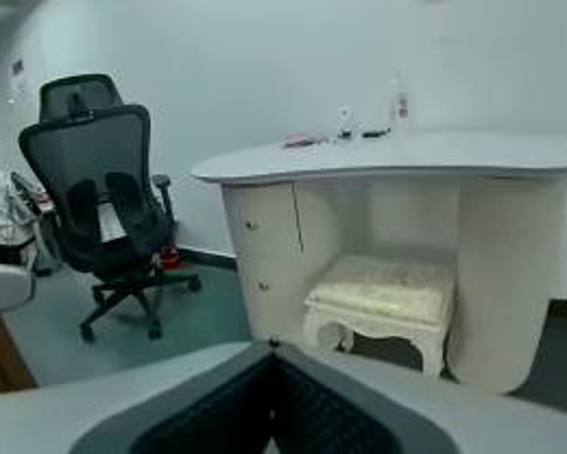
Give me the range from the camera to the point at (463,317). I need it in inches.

34.9 in

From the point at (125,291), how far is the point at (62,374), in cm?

47.9 cm

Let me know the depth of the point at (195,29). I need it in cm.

136.9 cm

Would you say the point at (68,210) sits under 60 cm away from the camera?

no

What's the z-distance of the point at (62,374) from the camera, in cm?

120.4 cm

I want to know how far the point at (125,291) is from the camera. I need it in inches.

59.7 in

